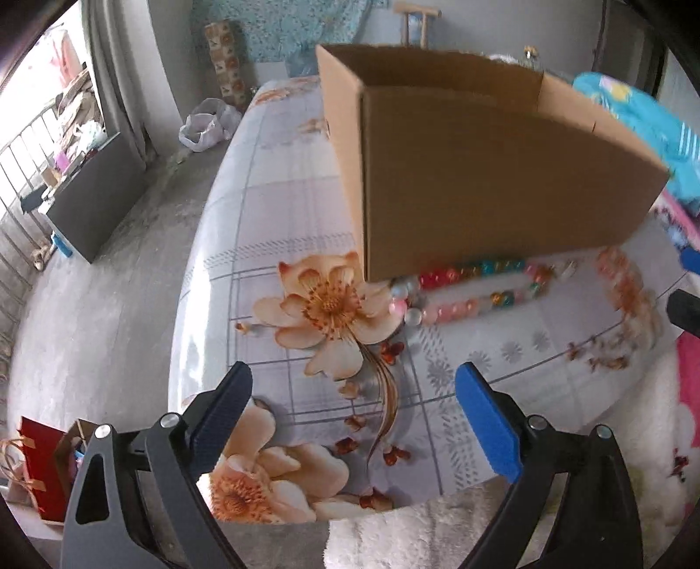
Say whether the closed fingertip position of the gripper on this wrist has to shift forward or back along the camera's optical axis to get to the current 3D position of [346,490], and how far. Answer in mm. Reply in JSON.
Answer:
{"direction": "back", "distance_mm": 28}

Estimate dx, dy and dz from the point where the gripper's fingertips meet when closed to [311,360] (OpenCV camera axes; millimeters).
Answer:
(-20, 0, 7)

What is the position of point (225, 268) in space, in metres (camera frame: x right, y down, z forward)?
(-0.086, -0.018, 0.171)

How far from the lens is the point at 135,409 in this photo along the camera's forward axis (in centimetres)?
55.1

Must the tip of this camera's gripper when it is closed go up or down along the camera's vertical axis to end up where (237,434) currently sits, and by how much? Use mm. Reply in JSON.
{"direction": "down", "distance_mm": 37}

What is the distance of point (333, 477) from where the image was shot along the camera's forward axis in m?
0.105

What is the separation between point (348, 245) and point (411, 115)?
10.8 cm

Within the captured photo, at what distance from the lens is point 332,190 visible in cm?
21.0

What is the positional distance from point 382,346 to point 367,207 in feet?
0.237

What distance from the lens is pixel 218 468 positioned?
0.107m

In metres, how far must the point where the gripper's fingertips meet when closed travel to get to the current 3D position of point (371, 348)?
0.017

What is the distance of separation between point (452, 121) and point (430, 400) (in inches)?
4.95

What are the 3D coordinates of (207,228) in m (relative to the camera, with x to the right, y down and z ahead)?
(-0.119, -0.055, 0.197)

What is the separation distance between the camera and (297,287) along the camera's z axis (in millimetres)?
161

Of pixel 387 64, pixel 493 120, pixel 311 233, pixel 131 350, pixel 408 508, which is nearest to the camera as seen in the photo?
pixel 493 120

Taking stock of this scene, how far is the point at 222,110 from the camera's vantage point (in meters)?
1.218

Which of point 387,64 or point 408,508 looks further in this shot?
point 387,64

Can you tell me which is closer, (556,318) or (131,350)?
(556,318)

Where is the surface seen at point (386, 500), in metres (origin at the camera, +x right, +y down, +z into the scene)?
(0.017, 0.097, 0.099)

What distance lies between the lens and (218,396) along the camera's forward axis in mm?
79

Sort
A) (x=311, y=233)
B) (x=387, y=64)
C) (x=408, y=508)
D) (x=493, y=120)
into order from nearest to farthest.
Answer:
(x=493, y=120)
(x=408, y=508)
(x=311, y=233)
(x=387, y=64)

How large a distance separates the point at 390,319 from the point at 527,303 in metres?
0.095

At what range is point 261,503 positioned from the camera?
96 mm

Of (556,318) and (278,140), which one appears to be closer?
(556,318)

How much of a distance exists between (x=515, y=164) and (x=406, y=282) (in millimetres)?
94

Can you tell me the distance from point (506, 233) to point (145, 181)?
1674 mm

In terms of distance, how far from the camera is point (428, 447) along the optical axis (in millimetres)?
112
